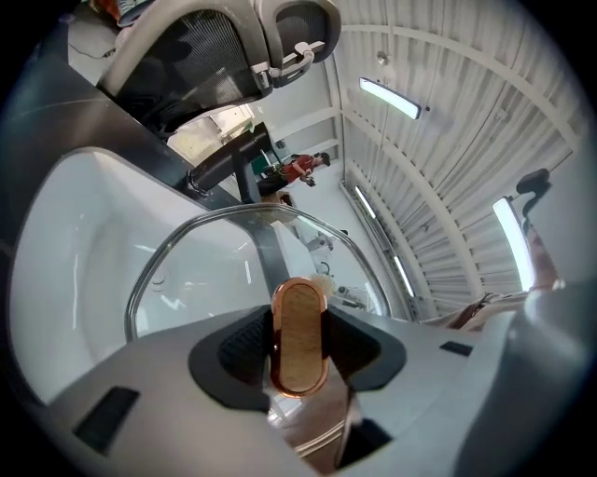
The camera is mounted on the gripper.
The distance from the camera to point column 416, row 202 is 2.13 metres.
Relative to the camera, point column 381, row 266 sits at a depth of 3.71 metres.
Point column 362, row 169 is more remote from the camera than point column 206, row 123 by 1.74 metres.
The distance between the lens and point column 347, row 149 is 3.65 metres.
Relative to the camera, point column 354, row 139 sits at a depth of 3.15 metres.
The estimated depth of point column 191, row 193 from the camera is 0.23 metres.
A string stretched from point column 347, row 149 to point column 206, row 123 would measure 3.63 metres.
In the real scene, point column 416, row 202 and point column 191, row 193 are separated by 3.15 metres, point to point.
